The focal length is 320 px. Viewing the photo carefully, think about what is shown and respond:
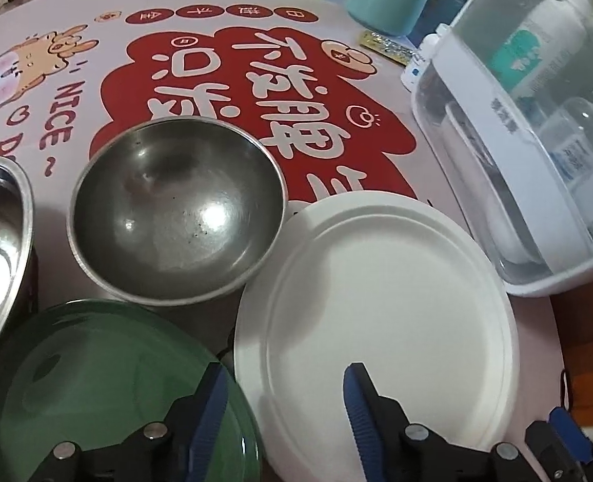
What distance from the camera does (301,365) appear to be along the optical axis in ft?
0.58

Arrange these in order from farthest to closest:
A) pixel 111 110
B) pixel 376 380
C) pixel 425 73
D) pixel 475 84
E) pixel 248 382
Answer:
pixel 425 73
pixel 111 110
pixel 475 84
pixel 376 380
pixel 248 382

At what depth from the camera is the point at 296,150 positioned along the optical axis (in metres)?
0.25

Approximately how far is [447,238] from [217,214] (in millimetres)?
181

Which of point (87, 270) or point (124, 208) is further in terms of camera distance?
point (124, 208)

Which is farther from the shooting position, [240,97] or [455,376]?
[240,97]

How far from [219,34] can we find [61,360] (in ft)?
1.19

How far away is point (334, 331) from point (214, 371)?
0.350ft

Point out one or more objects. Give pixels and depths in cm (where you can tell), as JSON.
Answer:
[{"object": "white plate", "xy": [379, 333], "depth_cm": 20.1}, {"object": "printed tabletop", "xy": [43, 31]}, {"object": "green glass plate", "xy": [114, 406]}, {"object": "clear-lidded storage box", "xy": [561, 149]}, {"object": "large steel bowl", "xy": [176, 211], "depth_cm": 16.9}]

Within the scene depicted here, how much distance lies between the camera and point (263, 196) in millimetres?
164

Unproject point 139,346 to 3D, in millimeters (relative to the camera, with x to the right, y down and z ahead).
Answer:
(-84, 54, 147)

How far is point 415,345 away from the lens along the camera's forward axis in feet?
0.67

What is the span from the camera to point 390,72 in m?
0.36

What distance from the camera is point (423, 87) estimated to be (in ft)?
0.94

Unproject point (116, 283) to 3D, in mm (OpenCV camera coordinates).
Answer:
(-82, 17, 126)

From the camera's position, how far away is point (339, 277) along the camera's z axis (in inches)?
8.31

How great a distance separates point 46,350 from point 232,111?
0.746ft

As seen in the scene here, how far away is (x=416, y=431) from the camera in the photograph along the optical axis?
69 mm
